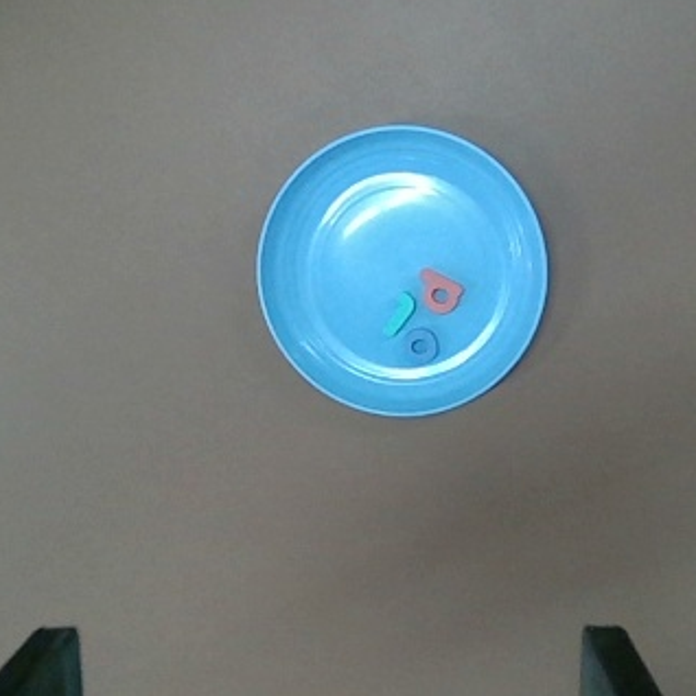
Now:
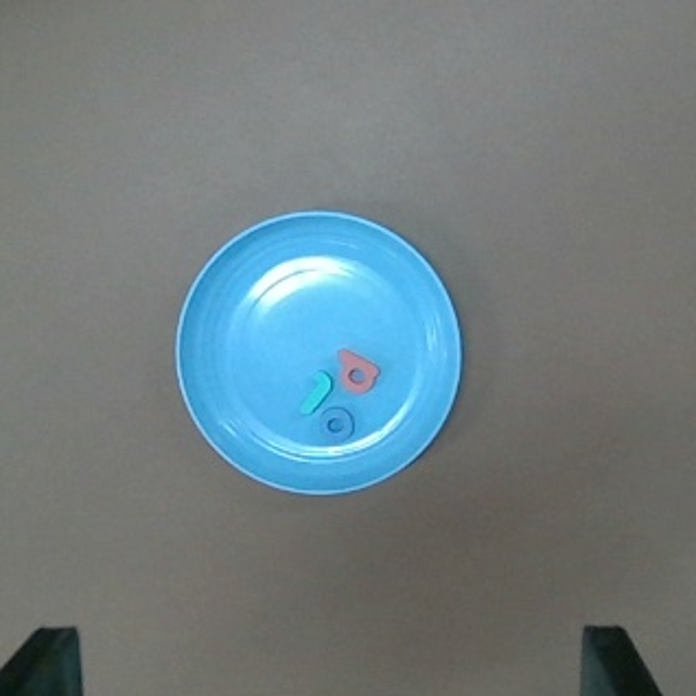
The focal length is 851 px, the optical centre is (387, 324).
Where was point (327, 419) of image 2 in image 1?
[410, 340]
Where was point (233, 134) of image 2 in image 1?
[306, 51]
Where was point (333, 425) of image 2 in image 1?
[417, 347]
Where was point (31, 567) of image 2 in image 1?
[127, 492]
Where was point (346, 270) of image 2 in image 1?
[427, 186]
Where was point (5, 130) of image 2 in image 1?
[82, 59]
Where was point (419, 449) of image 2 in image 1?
[506, 369]
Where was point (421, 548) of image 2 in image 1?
[510, 470]
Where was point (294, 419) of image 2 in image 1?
[377, 341]
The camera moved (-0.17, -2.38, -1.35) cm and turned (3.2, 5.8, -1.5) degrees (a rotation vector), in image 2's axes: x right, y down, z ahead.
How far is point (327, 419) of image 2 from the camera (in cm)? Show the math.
Same point in image 1: (410, 340)
Lens distortion: small
With the camera's turn undone = (410, 340) rotated by (-3.2, -5.8, 1.5) degrees = (323, 387)
Disparity in y = 387 − 419 = -32 px
Pixels from centre = 387 − 324 = 63 px
Depth = (focal length × move down − pixels from centre × move ahead) / disparity = (851 × (-2.38) − 63 × (-1.35)) / (-32) = (-2025.38 − (-85.05)) / (-32) = -1940.33 / (-32) = 60.6 cm
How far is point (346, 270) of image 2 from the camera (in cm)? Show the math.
Same point in image 1: (427, 186)
Lens distortion: small
With the camera's turn undone = (427, 186) rotated by (-3.2, -5.8, 1.5) degrees = (344, 234)
Disparity in y = 234 − 270 = -36 px
Pixels from centre = 234 − 324 = -90 px
Depth = (focal length × move down − pixels from centre × move ahead) / disparity = (851 × (-2.38) − (-90) × (-1.35)) / (-36) = (-2025.38 − 121.5) / (-36) = -2146.88 / (-36) = 59.6 cm
